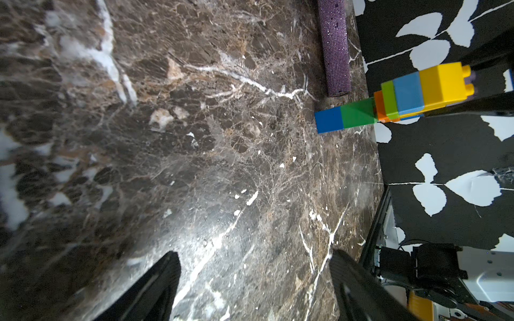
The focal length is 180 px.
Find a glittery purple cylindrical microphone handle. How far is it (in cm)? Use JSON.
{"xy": [335, 49], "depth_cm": 30.1}
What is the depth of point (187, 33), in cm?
14.2
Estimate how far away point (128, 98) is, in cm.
11.0
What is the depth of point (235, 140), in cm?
16.6
